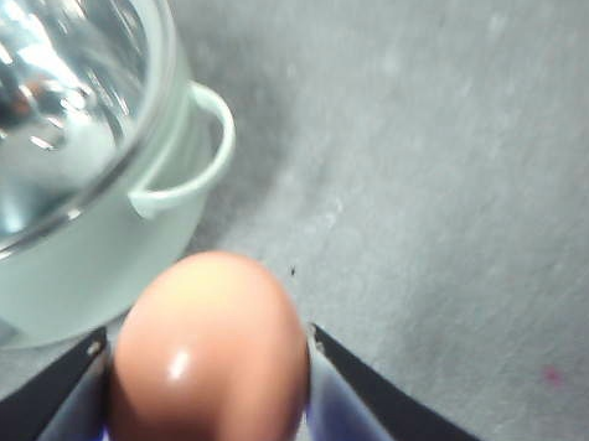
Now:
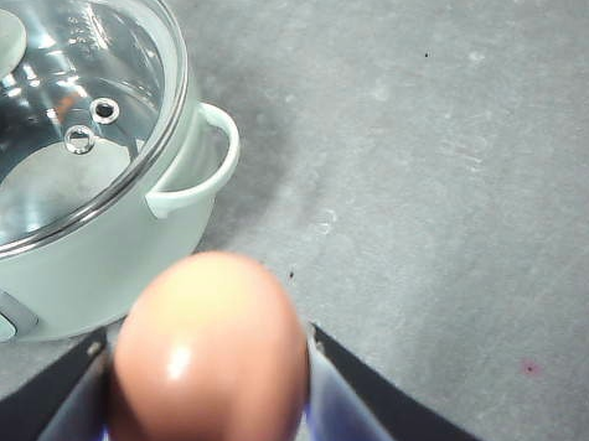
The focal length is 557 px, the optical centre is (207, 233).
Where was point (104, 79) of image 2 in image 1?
[83, 52]
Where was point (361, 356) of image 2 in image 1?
[366, 360]
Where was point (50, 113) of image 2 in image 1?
[25, 92]
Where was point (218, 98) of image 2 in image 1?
[212, 72]
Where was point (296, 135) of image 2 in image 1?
[298, 113]
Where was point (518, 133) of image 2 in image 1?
[543, 110]
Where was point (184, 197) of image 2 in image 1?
[173, 196]
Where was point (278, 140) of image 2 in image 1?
[278, 119]
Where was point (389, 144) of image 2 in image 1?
[401, 123]
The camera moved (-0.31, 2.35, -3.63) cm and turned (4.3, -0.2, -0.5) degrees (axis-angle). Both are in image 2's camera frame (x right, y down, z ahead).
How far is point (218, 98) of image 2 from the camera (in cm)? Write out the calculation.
In image 1: (212, 72)
Lens distortion: small
Corrected for the turn = (212, 72) rotated by (-4.3, 0.2, 0.5) degrees = (215, 116)
Shift in y = 116 - 98 = 18 px
Pixels from centre = 116 - 233 = -117 px
Depth = (focal length × move down - pixels from centre × move ahead) / shift = (557 × 2.35 - (-117) × (-3.63)) / 18 = (1308.95 - 424.71) / 18 = 884.24 / 18 = 49.1 cm
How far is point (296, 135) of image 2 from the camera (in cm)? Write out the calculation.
In image 1: (298, 113)
Lens distortion: small
Corrected for the turn = (298, 113) rotated by (-4.3, 0.2, 0.5) degrees = (300, 157)
Shift in y = 157 - 135 = 22 px
Pixels from centre = 157 - 233 = -76 px
Depth = (focal length × move down - pixels from centre × move ahead) / shift = (557 × 2.35 - (-76) × (-3.63)) / 22 = (1308.95 - 275.88) / 22 = 1033.07 / 22 = 47.0 cm
